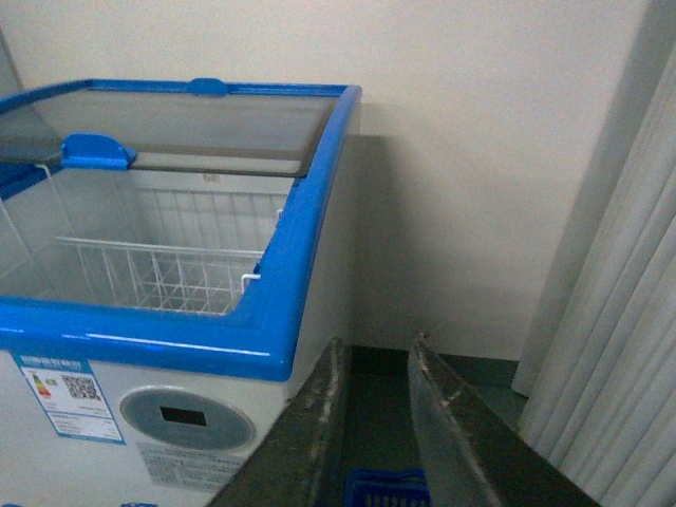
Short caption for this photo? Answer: Gripper facing a blue-rimmed chest freezer
How far is the pale curtain @ column 624, row 316 to the point at column 25, row 386? Answer: I get 71.8 cm.
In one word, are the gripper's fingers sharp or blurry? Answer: Blurry
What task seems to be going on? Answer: The gripper seems to be approaching a chest freezer, perhaps to open it or handle something in it.
What's the camera's distance to the point at column 618, row 386? Answer: It's 61.7 cm away.
Checking: how far is the point at column 271, row 388 from my camera right now? Answer: Maybe 29.5 cm.
